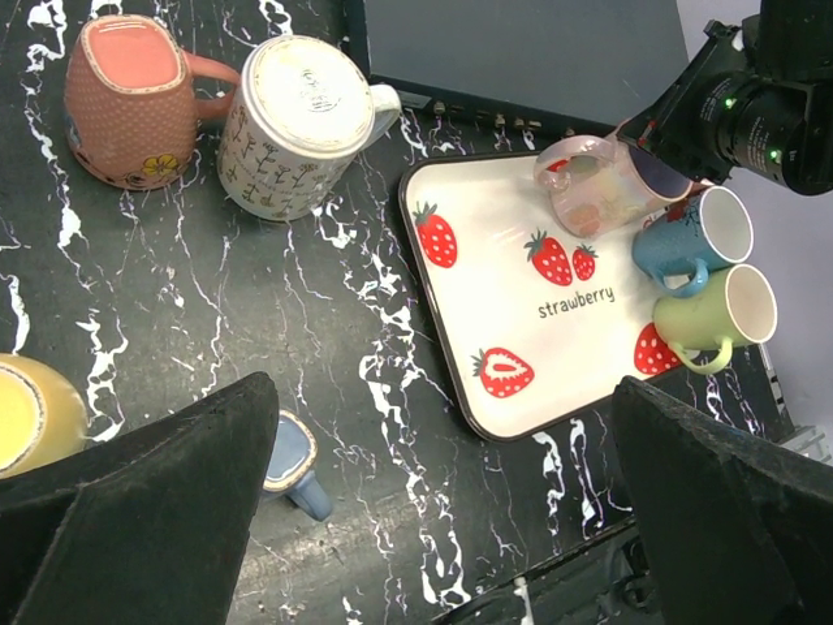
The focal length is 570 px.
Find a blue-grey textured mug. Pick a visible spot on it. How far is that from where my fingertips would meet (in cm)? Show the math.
Where the fingertips would meet: pixel (442, 385), depth ≈ 14.9 cm
Blue-grey textured mug: pixel (698, 241), depth ≈ 55.1 cm
Forward = object depth - fingertip depth = 55.1 - 14.9 = 40.2 cm
Right of the fingertips ≈ 24.5 cm
Down from the fingertips ≈ -9.3 cm
Straight-line distance = √(forward² + right² + down²) = √(40.2² + 24.5² + (-9.3)²) = 48.0 cm
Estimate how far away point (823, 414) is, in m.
0.743
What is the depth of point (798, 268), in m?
0.729
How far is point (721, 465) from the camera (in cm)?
8.9
